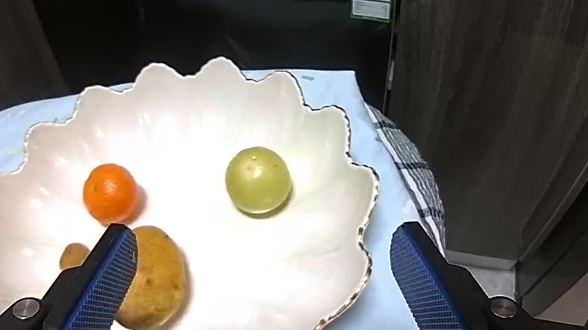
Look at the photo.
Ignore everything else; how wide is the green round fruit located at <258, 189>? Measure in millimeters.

About 46 mm

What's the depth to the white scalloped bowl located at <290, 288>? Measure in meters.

About 0.237 m

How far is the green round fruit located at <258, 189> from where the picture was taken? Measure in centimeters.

About 26.9 cm

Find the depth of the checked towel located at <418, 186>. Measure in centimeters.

About 30.2 cm

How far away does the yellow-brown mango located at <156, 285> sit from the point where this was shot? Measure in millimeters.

About 221 mm

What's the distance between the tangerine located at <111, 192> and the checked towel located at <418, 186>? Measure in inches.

About 9.5 in

